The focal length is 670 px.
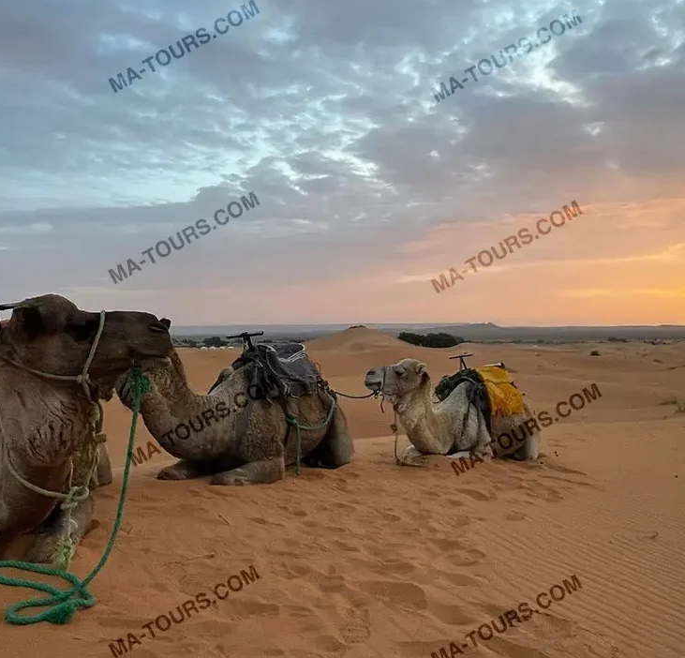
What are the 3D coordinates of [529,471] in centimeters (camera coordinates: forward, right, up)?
(814, 228, -174)

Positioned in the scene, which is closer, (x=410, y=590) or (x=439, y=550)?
(x=410, y=590)

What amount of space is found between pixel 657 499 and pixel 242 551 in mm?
4725

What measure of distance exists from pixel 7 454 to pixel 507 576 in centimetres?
313

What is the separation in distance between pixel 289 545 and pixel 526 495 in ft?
10.3

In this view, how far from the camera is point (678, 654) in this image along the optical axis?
11.7ft

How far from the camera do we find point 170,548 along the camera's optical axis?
179 inches

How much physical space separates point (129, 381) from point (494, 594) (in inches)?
129

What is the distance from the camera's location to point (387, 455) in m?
9.43

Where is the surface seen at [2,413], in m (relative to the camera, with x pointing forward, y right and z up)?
(3.43, -1.72, -0.43)

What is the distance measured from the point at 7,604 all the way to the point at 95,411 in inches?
39.5

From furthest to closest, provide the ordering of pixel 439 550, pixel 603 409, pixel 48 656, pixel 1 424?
pixel 603 409
pixel 439 550
pixel 1 424
pixel 48 656

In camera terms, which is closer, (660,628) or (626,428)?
(660,628)

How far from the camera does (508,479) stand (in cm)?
758

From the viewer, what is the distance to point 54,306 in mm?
3454

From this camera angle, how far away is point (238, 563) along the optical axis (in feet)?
14.1

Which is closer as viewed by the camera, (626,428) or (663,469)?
(663,469)

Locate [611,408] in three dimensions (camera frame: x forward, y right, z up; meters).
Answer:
(17.88, 7.21, -2.13)

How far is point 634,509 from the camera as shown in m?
6.60

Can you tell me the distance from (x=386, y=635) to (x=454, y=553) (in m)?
1.51

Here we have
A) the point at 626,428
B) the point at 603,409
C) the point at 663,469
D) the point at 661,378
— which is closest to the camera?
the point at 663,469

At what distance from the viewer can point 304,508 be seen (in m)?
5.76

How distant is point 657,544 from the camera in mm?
5456
